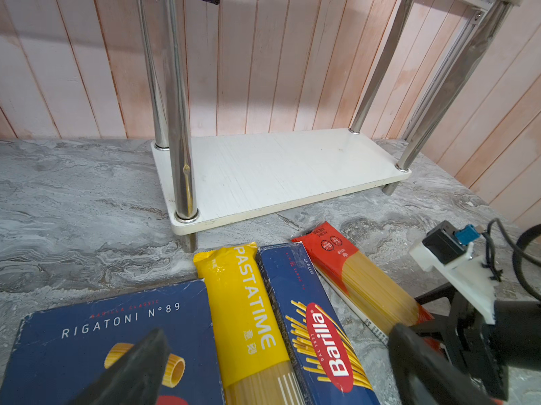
**Depth of the surface at 12,201 from the viewer, in millimetres? Format: JSON**
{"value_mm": 343}

**Which is the far one, the rigatoni box @ 117,326 or the yellow bag @ 243,298? Format: JSON**
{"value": "yellow bag"}

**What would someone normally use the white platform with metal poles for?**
It is a shelf rack, normally used for storing or displaying things.

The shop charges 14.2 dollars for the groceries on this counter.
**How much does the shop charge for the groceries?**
14.2 dollars

**camera to the spaghetti box @ 296,298 distance pls
I need it in millimetres. Format: JSON**
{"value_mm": 268}

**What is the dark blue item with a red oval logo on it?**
It is a box of Barilla pasta.

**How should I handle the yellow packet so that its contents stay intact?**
Lift it gently with support along its length and avoid bending it, because dry pasta snaps easily.

